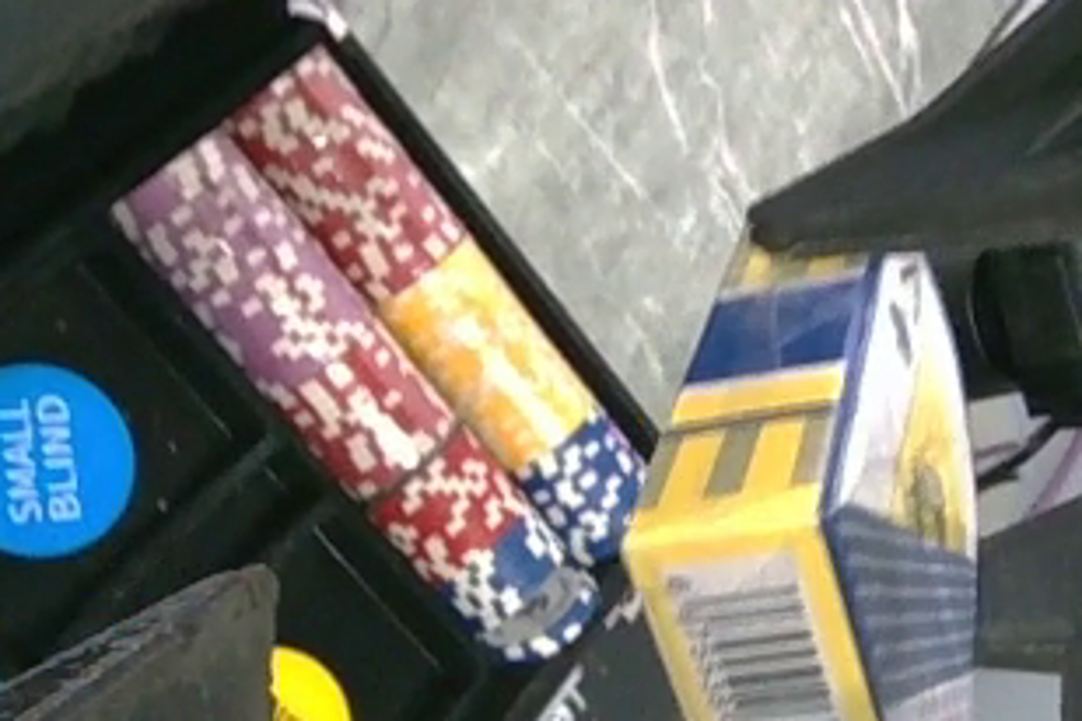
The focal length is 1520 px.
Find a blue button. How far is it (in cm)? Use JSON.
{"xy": [33, 439], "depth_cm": 38.9}
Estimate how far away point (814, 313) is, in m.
0.184
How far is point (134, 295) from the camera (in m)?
0.407
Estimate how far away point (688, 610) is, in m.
0.148
